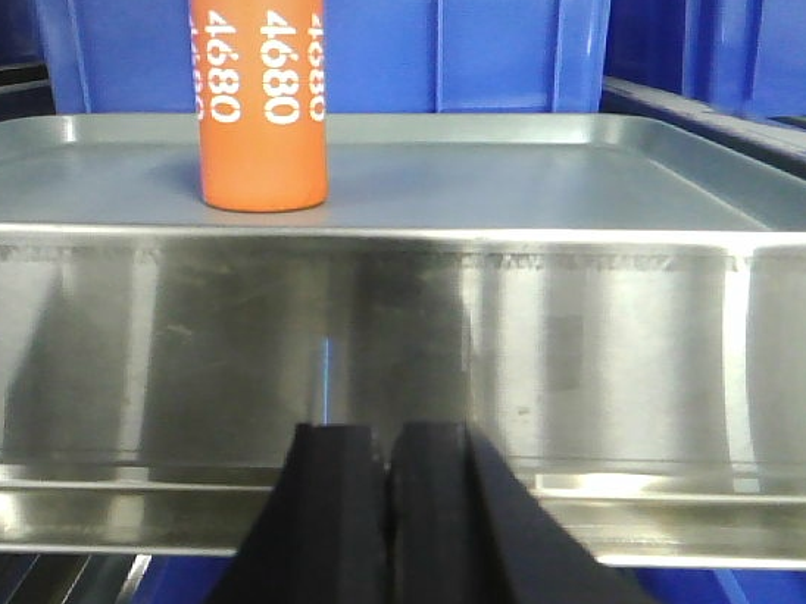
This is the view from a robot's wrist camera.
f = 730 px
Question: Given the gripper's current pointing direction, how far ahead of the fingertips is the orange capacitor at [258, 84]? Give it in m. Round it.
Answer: To be level with the orange capacitor at [258, 84], the gripper must still advance 0.15 meters.

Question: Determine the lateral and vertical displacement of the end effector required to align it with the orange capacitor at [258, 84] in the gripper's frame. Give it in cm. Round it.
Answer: Aligning the claw with the orange capacitor at [258, 84] in the gripper's frame takes 4 centimeters to the left and 4 centimeters up.

